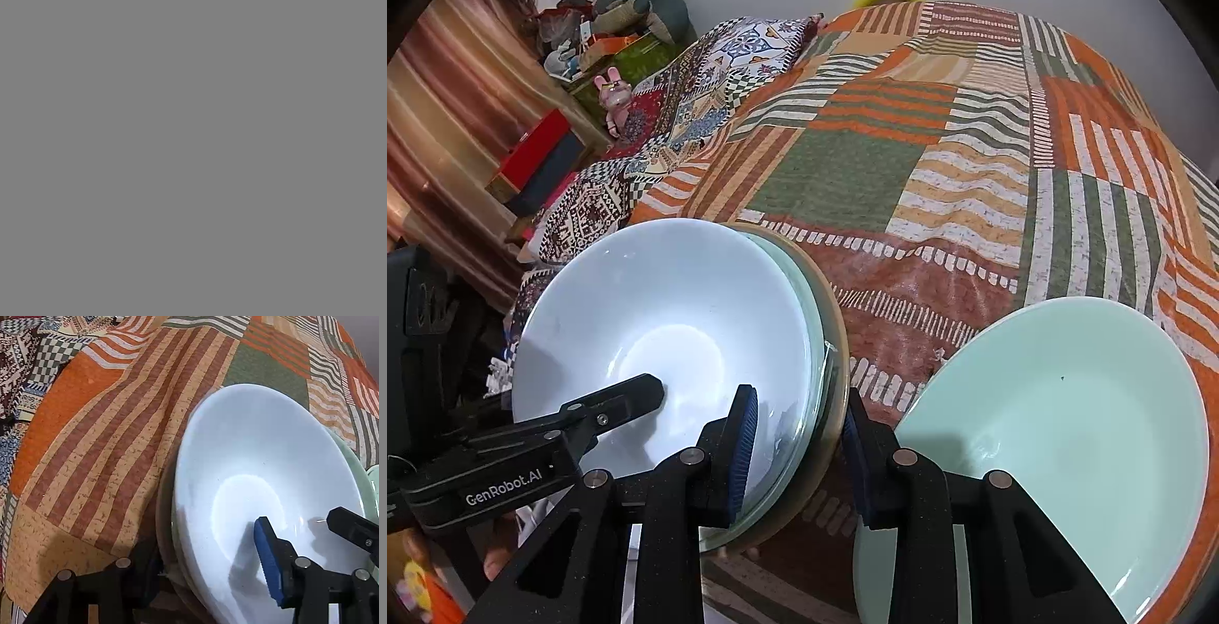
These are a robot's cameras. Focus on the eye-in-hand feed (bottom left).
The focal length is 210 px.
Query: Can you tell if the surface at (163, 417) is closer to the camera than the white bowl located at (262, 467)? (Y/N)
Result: N
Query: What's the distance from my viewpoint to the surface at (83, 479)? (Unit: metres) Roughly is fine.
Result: The depth of the surface at (83, 479) is 0.15 metres.
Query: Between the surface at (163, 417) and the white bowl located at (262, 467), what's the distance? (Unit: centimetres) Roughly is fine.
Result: A string stretched from the surface at (163, 417) to the white bowl located at (262, 467) would measure 9 centimetres.
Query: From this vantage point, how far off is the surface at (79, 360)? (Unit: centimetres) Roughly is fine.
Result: In this image, the depth of the surface at (79, 360) is roughly 21 centimetres.
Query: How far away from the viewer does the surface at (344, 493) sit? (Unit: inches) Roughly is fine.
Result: The camera is separated from the surface at (344, 493) by 5 inches.
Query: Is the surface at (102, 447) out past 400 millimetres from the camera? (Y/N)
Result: N
